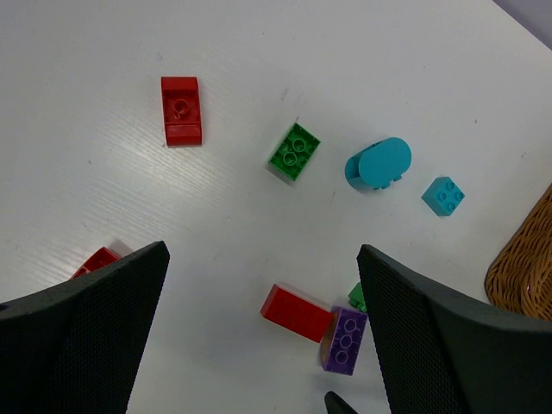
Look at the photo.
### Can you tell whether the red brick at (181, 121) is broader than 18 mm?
Yes.

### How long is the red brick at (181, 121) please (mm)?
61 mm.

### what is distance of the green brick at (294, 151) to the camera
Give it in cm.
32.2 cm.

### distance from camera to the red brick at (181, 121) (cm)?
29.9 cm.

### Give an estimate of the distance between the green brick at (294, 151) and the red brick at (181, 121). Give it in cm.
10.7 cm.

